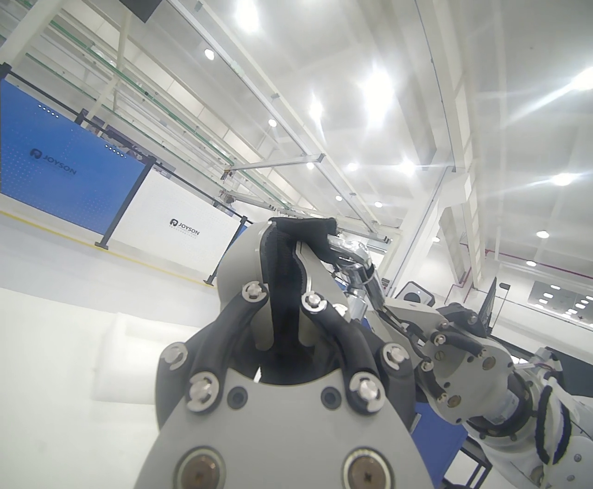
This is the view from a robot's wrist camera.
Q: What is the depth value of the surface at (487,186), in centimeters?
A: Maybe 445.2 cm.
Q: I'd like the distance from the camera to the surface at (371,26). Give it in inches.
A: 114.2 in.
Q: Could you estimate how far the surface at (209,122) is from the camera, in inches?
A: About 242.0 in from the camera.
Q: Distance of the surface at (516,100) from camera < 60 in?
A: No
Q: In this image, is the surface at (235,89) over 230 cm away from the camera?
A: Yes
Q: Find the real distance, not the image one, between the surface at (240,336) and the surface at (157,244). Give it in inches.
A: They're about 126.4 in apart.
